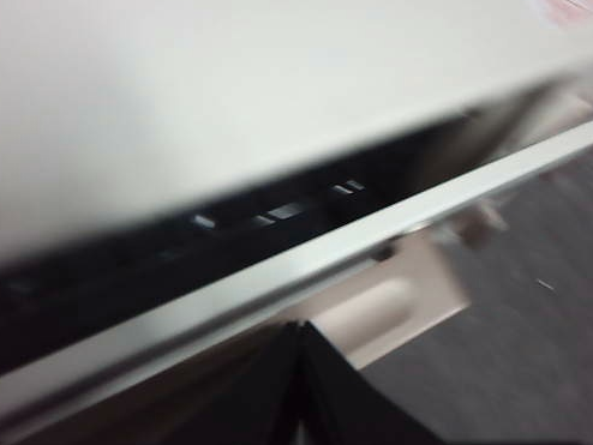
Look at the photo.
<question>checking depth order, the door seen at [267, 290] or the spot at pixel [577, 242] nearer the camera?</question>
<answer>door seen at [267, 290]</answer>
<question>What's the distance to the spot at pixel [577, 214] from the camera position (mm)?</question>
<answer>429</answer>
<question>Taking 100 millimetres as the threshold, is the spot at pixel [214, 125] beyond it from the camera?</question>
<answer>yes</answer>
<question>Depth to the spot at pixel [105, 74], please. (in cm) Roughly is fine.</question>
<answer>14</answer>
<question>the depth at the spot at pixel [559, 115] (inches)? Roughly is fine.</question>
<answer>9</answer>
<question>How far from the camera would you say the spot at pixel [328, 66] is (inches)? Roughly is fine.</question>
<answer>6</answer>
